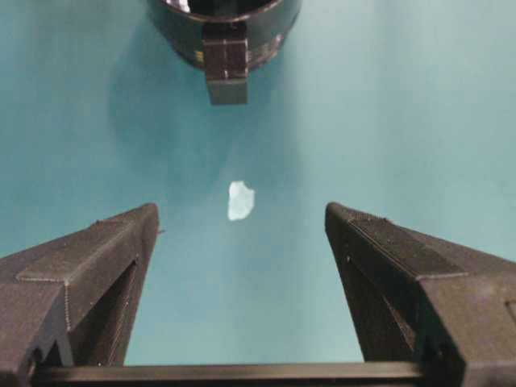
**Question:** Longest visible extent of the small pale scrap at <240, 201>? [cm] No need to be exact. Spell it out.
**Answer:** two centimetres

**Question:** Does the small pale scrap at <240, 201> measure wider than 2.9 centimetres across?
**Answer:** no

